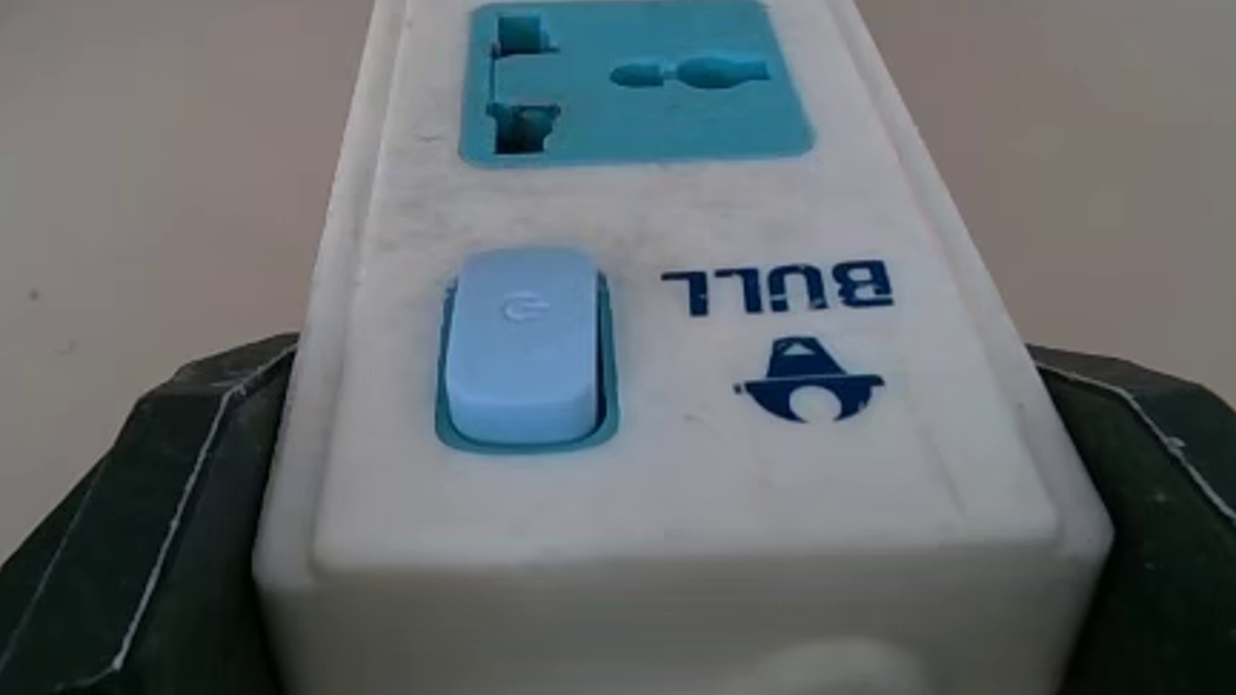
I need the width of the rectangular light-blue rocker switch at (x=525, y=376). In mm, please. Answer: 10 mm
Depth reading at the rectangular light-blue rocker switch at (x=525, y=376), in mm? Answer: 76 mm
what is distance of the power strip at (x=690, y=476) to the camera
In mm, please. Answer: 74 mm
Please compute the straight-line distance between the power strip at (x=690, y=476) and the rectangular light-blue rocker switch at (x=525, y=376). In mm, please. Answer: 13 mm
